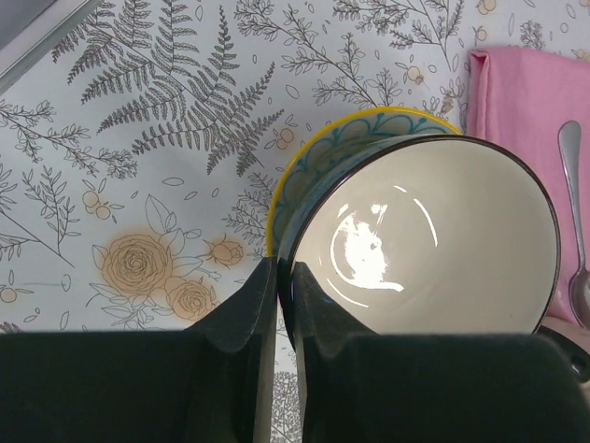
1. From the camera's point of view, is point (62, 197) or point (251, 411) farther away?
Options: point (62, 197) | point (251, 411)
point (62, 197)
2. Estimate the distance between the camera and point (353, 178).
Options: 0.033 meters | 0.071 meters | 0.153 meters | 0.332 meters
0.153 meters
3. What's the as-the-crow-flies distance from point (251, 411) to point (351, 14)?
Options: 0.595 meters | 0.372 meters | 0.233 meters | 0.950 meters
0.233 meters
4. Give me the depth of point (414, 177).
Options: 0.073 meters | 0.156 meters | 0.034 meters | 0.016 meters
0.156 meters
5. What is the distance between the camera and point (351, 14)?
Options: 0.345 meters | 0.227 meters
0.227 meters
6. Point (276, 28) is how far from the camera?
Options: 0.640 meters | 0.314 meters | 0.220 meters | 0.448 meters
0.220 meters
7. Kindly provide the distance between point (353, 178) and point (276, 28).
Options: 1.179 meters | 0.556 meters | 0.263 meters | 0.124 meters
0.124 meters
